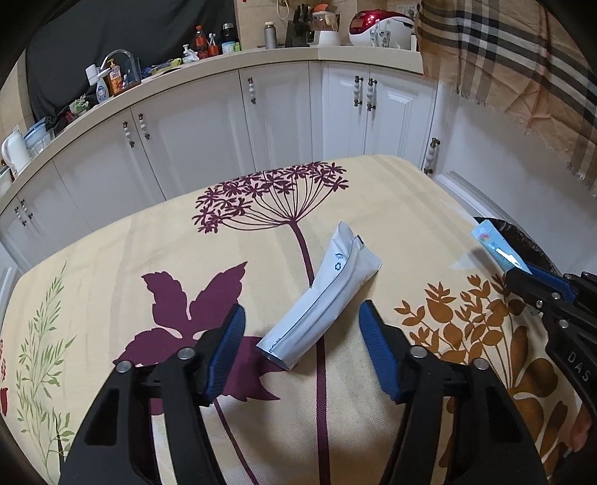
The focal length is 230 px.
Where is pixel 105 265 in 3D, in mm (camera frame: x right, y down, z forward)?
(-207, 16, 176)

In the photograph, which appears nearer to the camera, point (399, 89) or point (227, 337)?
point (227, 337)

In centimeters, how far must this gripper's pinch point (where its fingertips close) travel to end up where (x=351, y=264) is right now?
3.9

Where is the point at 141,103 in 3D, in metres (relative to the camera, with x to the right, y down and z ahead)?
(-0.585, -0.538, 0.549)

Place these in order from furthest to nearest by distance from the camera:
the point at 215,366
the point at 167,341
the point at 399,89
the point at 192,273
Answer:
the point at 399,89
the point at 192,273
the point at 167,341
the point at 215,366

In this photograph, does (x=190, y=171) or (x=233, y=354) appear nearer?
(x=233, y=354)

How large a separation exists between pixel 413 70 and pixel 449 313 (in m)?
0.59

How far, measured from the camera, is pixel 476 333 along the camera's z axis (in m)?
0.12

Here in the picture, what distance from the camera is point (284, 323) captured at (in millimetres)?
105

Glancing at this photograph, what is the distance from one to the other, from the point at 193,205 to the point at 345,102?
78.3 cm

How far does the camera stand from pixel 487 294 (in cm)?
13.2

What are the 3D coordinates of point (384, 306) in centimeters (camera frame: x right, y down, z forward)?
(5.3, 3.7, 13.8)

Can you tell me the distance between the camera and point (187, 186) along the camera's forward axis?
89.6 cm

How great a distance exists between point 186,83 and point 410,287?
3.015 ft

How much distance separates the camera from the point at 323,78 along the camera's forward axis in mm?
773

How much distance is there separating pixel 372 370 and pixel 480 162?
0.53 meters

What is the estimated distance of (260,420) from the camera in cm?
9.7

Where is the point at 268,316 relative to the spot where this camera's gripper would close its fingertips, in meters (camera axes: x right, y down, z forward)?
(-0.021, 0.007, 0.010)

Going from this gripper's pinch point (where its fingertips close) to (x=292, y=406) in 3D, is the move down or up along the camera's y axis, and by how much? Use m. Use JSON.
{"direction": "down", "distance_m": 0.049}

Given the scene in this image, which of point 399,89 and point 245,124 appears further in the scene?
point 245,124

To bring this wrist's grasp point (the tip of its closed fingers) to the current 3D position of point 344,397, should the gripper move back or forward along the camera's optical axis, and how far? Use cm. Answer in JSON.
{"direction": "back", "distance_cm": 2.7}

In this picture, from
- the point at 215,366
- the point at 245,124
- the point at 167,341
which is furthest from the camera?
the point at 245,124

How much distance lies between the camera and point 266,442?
88 mm

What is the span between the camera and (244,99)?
741mm

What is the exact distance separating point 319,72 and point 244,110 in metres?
0.37

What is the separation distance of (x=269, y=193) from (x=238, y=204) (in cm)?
3.3

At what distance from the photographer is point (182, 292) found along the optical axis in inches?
6.06
